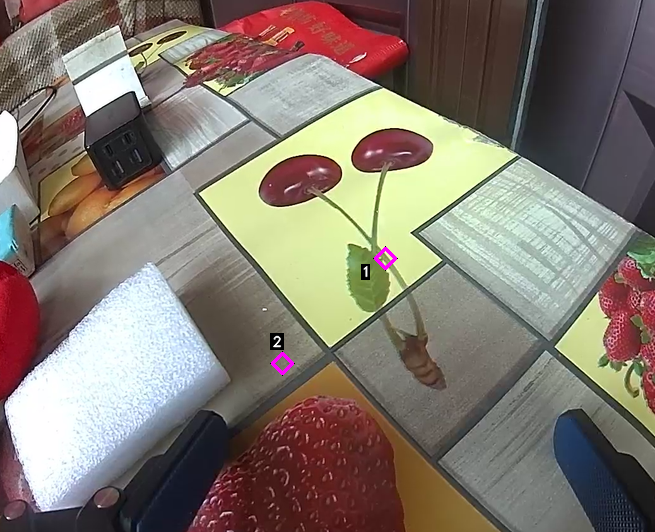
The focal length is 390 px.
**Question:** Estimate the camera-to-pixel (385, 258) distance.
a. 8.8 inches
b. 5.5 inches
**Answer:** b

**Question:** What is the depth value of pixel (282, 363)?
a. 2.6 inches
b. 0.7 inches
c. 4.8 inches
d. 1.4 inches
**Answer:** c

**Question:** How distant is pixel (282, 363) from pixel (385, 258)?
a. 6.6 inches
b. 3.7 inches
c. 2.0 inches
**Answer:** c

